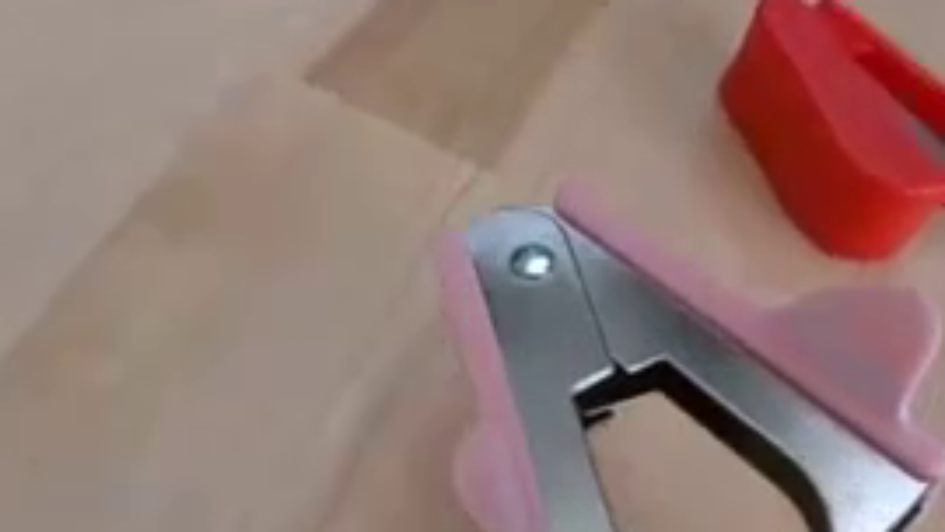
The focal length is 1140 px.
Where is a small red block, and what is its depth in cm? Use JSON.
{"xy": [866, 124], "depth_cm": 15.4}
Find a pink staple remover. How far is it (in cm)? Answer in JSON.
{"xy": [547, 407], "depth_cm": 10.7}
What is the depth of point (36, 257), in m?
0.142
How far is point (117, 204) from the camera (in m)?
0.148
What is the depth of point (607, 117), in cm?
16.8
